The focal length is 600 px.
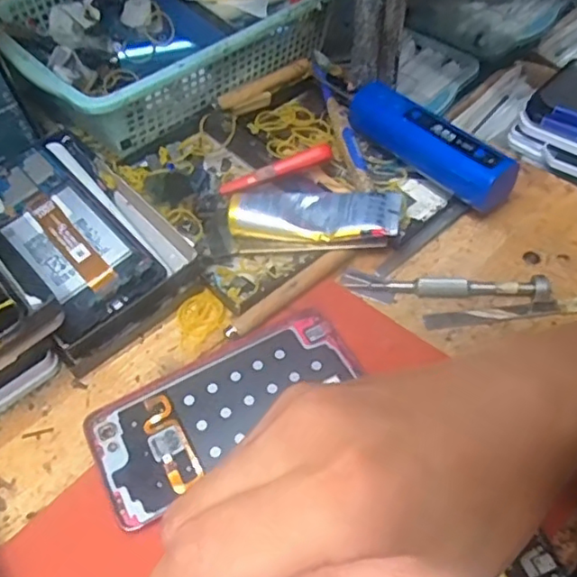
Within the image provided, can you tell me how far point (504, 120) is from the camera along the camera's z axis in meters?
0.618

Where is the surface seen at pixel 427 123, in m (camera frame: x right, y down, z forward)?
(0.096, -0.114, 0.412)

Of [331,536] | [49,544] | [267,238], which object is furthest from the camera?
[267,238]

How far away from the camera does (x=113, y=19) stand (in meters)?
0.502

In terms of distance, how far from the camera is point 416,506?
0.159 metres

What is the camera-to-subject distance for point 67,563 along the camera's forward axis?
30.0cm

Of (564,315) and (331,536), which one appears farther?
(564,315)

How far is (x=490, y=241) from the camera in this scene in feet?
1.364

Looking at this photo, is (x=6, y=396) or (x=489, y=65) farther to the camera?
(x=489, y=65)

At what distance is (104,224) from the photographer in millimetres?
387

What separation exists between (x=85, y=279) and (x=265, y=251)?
118 millimetres

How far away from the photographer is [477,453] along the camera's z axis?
0.175m

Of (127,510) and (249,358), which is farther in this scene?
(249,358)

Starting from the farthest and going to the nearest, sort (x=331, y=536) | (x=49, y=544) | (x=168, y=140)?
(x=168, y=140)
(x=49, y=544)
(x=331, y=536)

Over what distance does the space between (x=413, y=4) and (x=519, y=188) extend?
40.6 centimetres

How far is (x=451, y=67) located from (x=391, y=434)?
24.35 inches

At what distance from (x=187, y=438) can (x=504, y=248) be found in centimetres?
24.6

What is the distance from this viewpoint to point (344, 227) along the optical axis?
387 mm

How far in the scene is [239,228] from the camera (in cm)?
40.4

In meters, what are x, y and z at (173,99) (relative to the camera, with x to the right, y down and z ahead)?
(-0.087, -0.143, 0.453)

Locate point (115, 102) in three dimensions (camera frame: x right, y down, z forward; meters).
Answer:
(-0.118, -0.127, 0.408)

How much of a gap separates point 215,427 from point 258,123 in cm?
25.4

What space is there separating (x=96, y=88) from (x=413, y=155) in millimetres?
269
